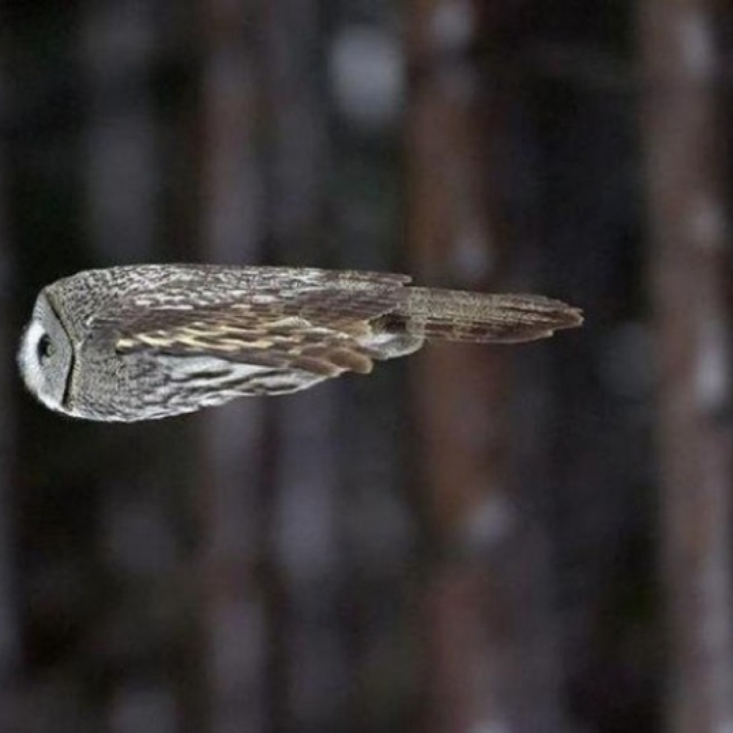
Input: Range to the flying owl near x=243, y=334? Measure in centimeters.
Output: The flying owl near x=243, y=334 sits about 323.4 centimeters away.
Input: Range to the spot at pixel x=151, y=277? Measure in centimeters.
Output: The spot at pixel x=151, y=277 sits about 336.1 centimeters away.
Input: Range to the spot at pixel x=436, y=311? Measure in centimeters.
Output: The spot at pixel x=436, y=311 sits about 319.5 centimeters away.
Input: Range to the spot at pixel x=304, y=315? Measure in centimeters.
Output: The spot at pixel x=304, y=315 sits about 314.1 centimeters away.
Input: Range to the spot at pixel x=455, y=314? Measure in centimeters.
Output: The spot at pixel x=455, y=314 sits about 319.0 centimeters away.
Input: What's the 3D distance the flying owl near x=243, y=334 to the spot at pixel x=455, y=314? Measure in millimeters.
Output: Roughly 243 millimeters in a straight line.
